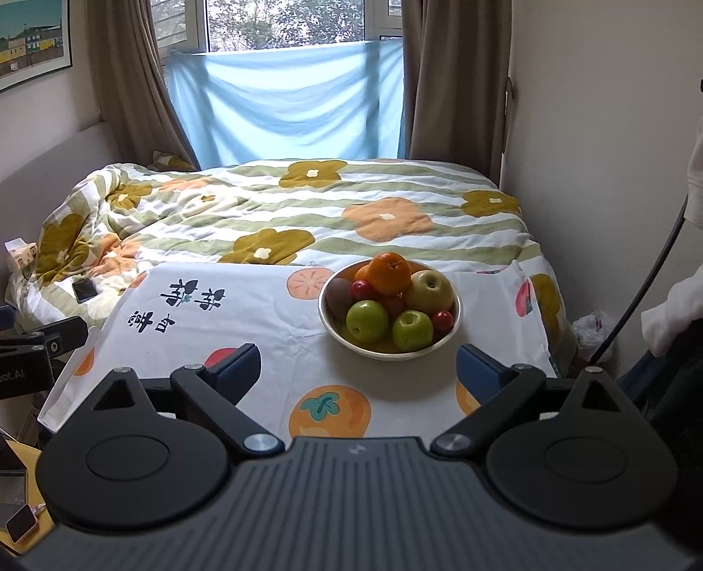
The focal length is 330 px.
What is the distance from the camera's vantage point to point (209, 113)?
155.8cm

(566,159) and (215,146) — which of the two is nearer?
(566,159)

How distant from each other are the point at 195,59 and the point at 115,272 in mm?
1255

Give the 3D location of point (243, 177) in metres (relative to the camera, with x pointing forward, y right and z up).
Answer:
(1.353, -0.496, 0.419)

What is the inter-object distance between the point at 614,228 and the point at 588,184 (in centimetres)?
18.2

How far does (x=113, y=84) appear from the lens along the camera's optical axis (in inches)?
48.68

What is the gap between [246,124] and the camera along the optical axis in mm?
1611

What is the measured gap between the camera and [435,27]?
1.122 m

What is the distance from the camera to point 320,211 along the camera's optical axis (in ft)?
3.599

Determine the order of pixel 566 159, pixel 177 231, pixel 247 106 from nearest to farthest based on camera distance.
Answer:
pixel 566 159 < pixel 177 231 < pixel 247 106

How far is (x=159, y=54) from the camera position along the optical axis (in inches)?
50.35

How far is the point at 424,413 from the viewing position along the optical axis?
350 millimetres

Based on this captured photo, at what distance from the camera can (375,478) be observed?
4.8 centimetres

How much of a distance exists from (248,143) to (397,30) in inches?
39.94

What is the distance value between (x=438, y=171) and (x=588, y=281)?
2.544 feet

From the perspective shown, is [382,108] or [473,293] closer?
[473,293]

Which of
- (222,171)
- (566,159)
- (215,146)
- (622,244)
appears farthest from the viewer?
(215,146)

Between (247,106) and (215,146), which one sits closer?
(247,106)

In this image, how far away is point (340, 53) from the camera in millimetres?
1395

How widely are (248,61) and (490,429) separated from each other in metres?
1.854

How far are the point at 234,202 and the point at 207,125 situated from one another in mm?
793

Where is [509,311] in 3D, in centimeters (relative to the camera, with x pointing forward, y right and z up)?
(47.1, 24.1, -6.2)

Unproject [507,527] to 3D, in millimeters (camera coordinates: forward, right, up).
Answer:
(34, 23, -39)
